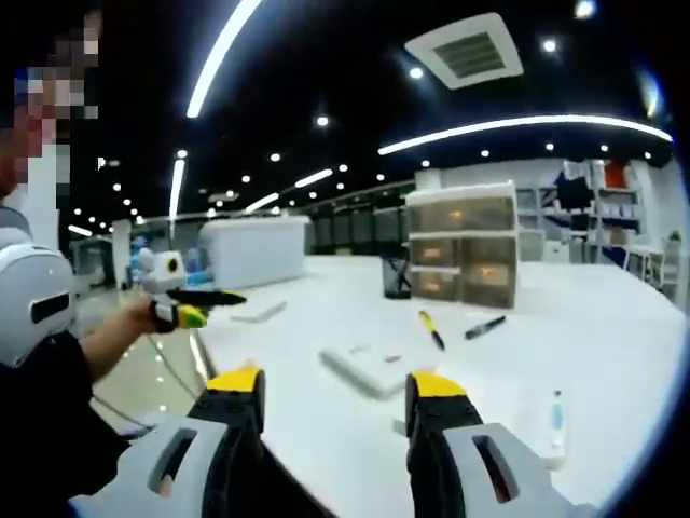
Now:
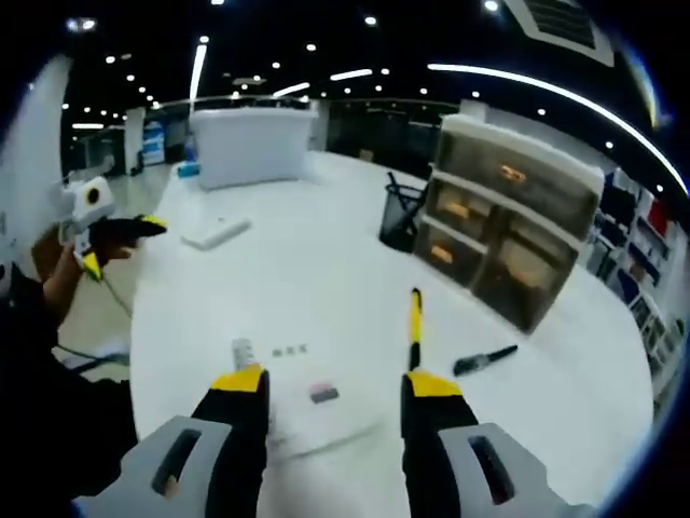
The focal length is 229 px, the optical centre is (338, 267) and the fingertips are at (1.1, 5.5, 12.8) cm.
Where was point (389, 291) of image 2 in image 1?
[403, 320]
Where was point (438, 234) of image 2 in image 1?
[425, 274]
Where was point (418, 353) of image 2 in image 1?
[438, 335]
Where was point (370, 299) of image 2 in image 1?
[394, 323]
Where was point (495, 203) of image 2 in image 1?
[454, 238]
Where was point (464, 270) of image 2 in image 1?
[450, 290]
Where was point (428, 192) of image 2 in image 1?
[410, 251]
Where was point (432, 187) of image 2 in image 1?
[412, 246]
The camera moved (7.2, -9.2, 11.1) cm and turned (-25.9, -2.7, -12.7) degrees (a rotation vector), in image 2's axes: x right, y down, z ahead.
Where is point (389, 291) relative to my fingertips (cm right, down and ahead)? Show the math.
Match in image 1: (403, 320)
Lens distortion: small
Without the rotation = (403, 320) rotated by (25.9, 2.7, 12.7) degrees = (412, 230)
Disparity in y = 230 - 291 = -61 px
Pixels from centre = 230 - 267 = -37 px
Depth = (focal length * move down - pixels from centre * move ahead) / disparity = (229 * (-9.2) - (-37) * 11.1) / (-61) = (-2106.8 - (-410.7)) / (-61) = -1696.1 / (-61) = 27.8 cm
Right of the camera ≈ 6.3 cm
Down from the camera ≈ 3.1 cm
Offset = (right, down, depth) - fingertips = (6.3, 3.1, 27.8) - (1.1, 5.5, 12.8) = (5.2, -2.4, 15.0) cm
Is that point where the fingertips would close? no
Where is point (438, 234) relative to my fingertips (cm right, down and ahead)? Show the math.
Match in image 1: (425, 274)
Lens distortion: too large to triangulate
Depth by eye ≈ 30.2 cm
Right of the camera ≈ 14.1 cm
Down from the camera ≈ -4.6 cm
Offset = (right, down, depth) - fingertips = (14.1, -4.6, 30.2) - (1.1, 5.5, 12.8) = (13.0, -10.1, 17.4) cm
Is that point where the fingertips would close? no
